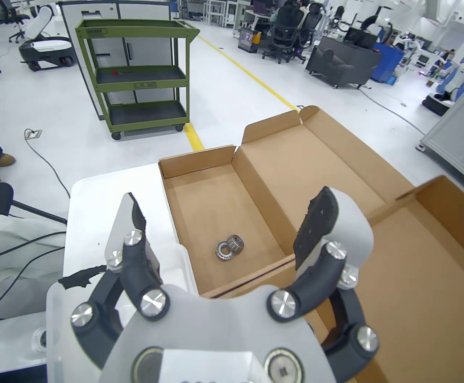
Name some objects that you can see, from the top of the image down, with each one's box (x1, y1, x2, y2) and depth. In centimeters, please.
1. grey metal cabinet: [59, 0, 174, 120], 116.9 cm
2. black office chair: [292, 3, 325, 64], 276.8 cm
3. black office chair: [262, 5, 303, 64], 267.8 cm
4. black office chair: [332, 6, 344, 22], 260.6 cm
5. green utility cart: [76, 19, 199, 140], 133.3 cm
6. dark grey sofa: [306, 37, 382, 88], 225.4 cm
7. open cardboard box: [159, 106, 464, 382], 41.4 cm
8. metal roller bearing: [227, 235, 244, 255], 35.1 cm
9. metal roller bearing: [216, 241, 234, 260], 35.8 cm

